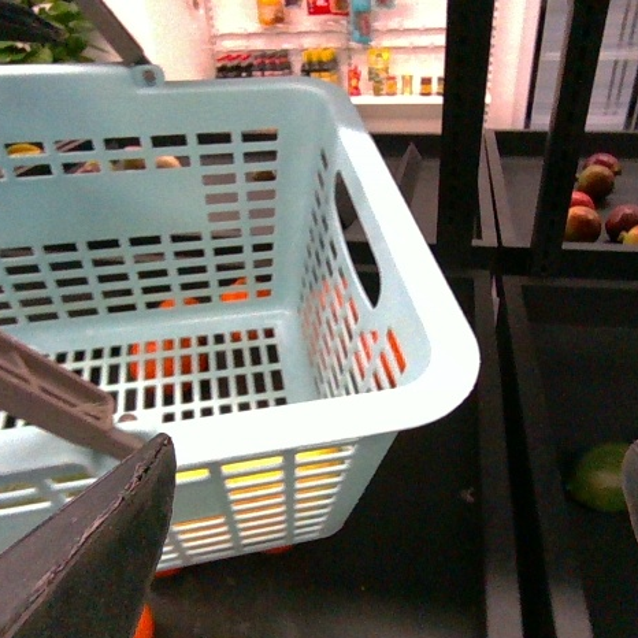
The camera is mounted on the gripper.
if the hand moves 20 centimetres straight ahead, does it still fall short of the basket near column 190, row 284
Write 1 for yes and 0 for no.
1
Is the basket on the gripper's right or left side?
left
